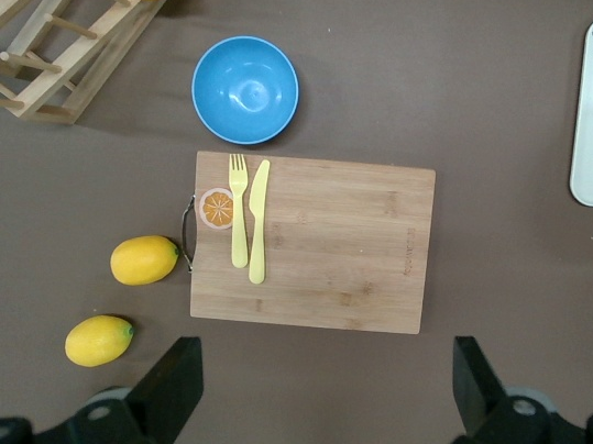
How far is the wooden cutting board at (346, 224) in front of your fingers, counting only the direction they point? In cm, please. Leave out the unit.
Answer: 43.0
